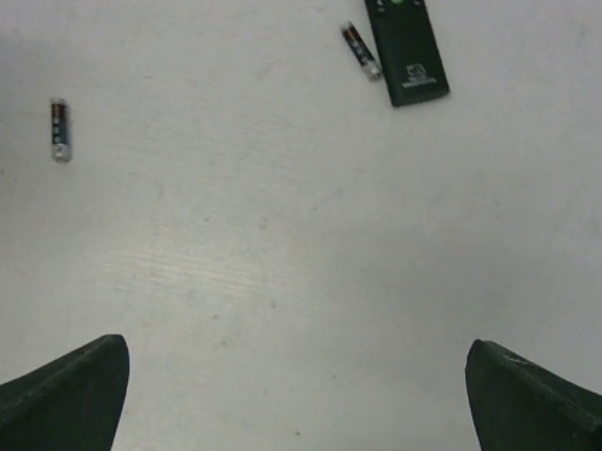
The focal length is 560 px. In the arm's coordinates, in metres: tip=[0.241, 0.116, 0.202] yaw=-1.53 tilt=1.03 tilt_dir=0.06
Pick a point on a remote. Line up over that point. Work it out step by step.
Remote: at (402, 29)
Going straight down, the gripper lands at: (309, 358)
Gap right in the picture ≈ 0.060 m
Gap up in the picture ≈ 0.215 m
Picture right, in the arm's axes = (cos(yaw), sin(yaw)) = (cos(-1.53), sin(-1.53)) = (0.041, -0.999)
Picture up, in the arm's axes = (-sin(yaw), cos(yaw)) = (0.999, 0.041)
Move = gap right · picture right + gap up · picture up = 0.060 · (0.041, -0.999) + 0.215 · (0.999, 0.041) = (0.217, -0.051) m
Goal = tip + move = (0.241, 0.116) + (0.217, -0.051) = (0.458, 0.065) m
Length of the move = √(0.217² + (-0.051)²) = 0.223 m
Already lined up (within 0.02 m)? 0.223 ≥ 0.02, so no
